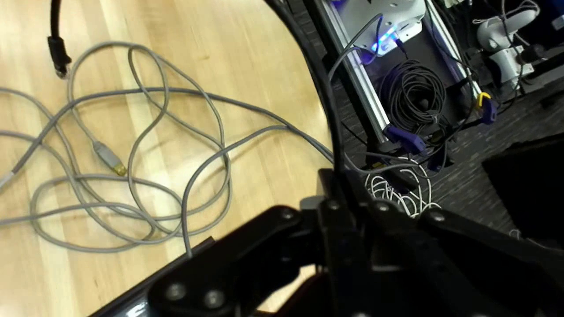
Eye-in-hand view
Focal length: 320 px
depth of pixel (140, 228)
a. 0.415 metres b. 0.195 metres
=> a
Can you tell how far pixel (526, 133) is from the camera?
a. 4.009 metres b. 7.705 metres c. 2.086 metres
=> c
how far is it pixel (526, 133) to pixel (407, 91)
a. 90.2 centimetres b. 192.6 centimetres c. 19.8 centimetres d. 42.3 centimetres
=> b
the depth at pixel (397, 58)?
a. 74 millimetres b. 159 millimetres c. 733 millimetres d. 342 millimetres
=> c
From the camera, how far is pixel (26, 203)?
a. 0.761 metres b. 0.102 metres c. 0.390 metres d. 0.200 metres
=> c
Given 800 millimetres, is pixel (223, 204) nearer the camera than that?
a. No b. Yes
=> b
